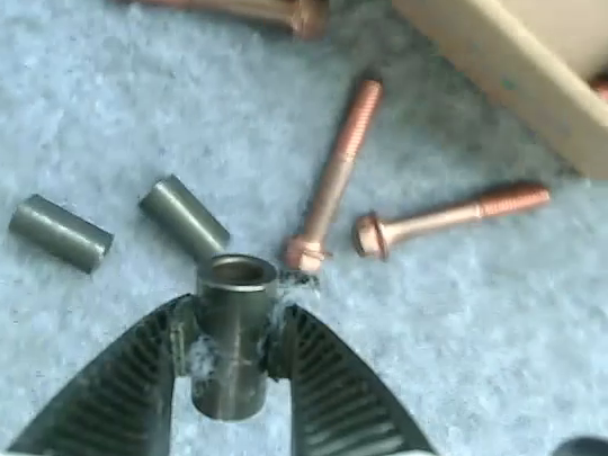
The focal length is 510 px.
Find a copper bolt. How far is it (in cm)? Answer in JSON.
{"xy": [376, 235], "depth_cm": 18.9}
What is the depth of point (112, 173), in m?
0.199
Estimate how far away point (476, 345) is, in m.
0.213
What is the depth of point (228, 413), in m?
0.114
